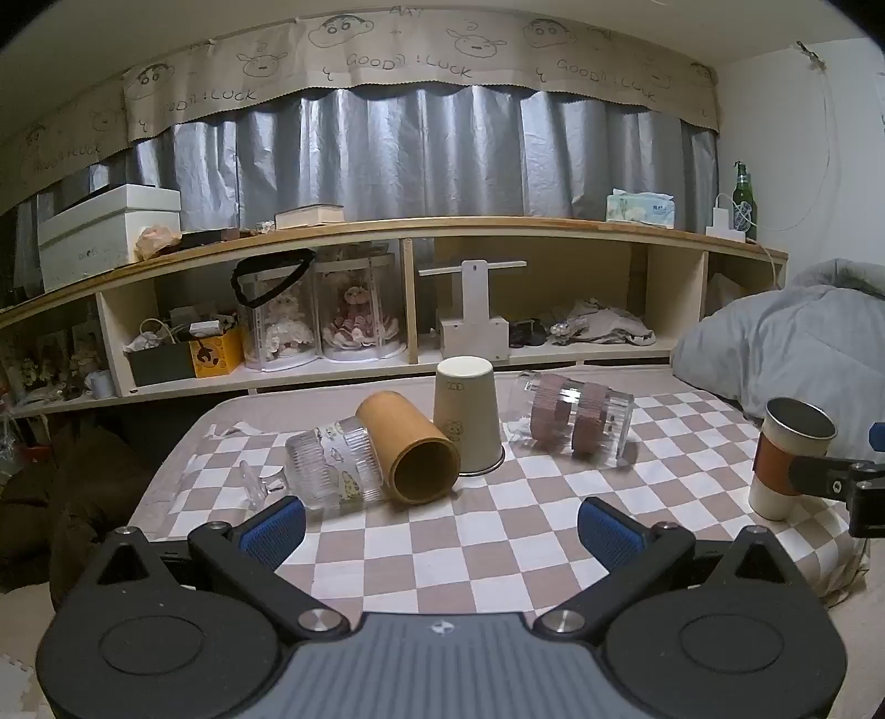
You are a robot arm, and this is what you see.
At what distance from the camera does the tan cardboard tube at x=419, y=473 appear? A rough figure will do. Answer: roughly 40 centimeters
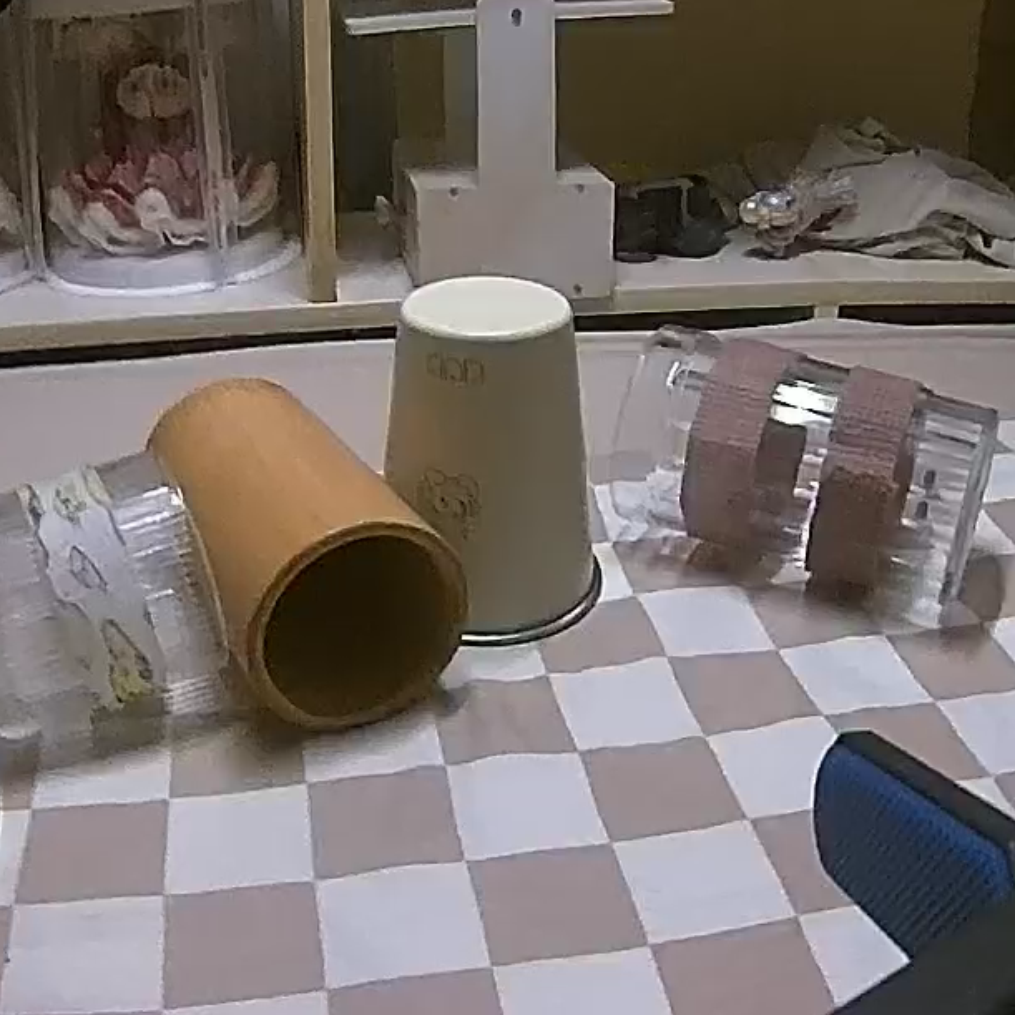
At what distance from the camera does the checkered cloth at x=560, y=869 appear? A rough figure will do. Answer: roughly 32 centimeters
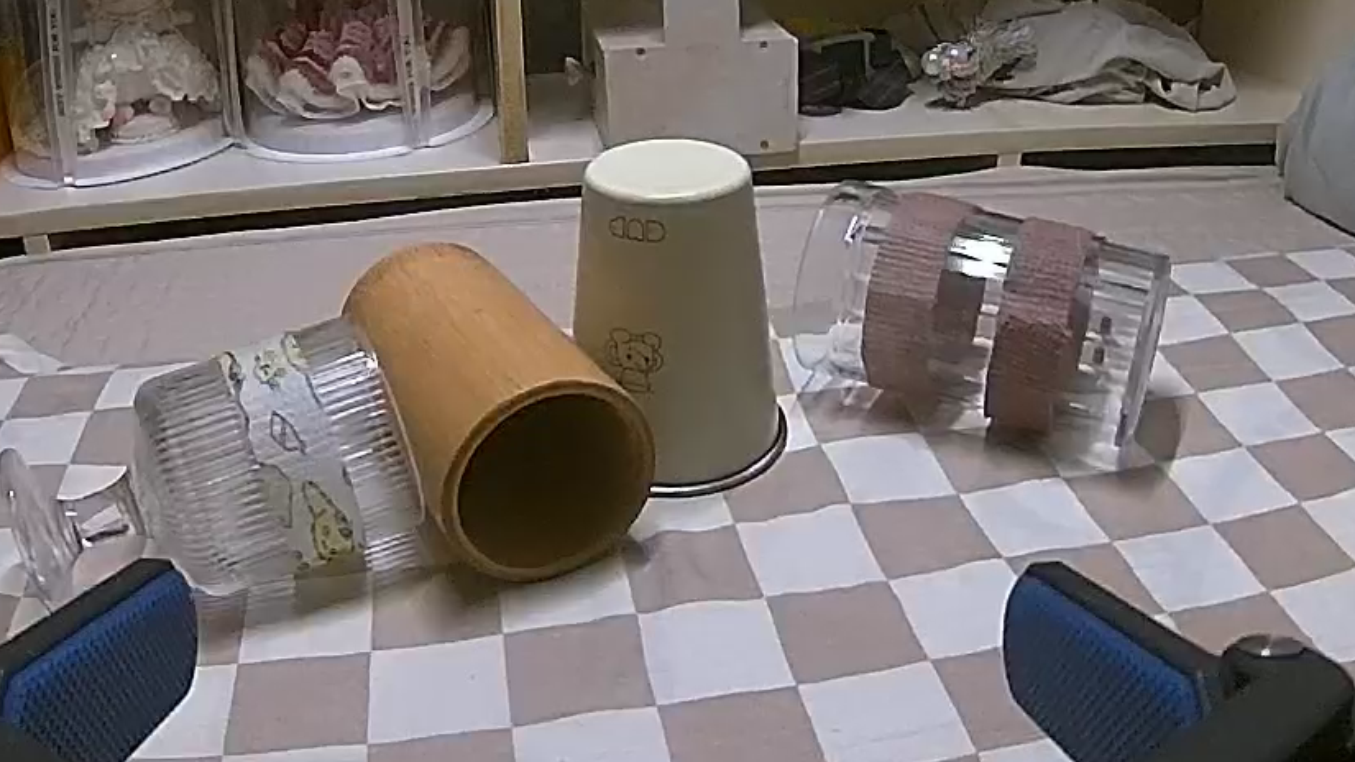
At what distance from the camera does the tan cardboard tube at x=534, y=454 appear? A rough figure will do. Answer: roughly 41 centimeters
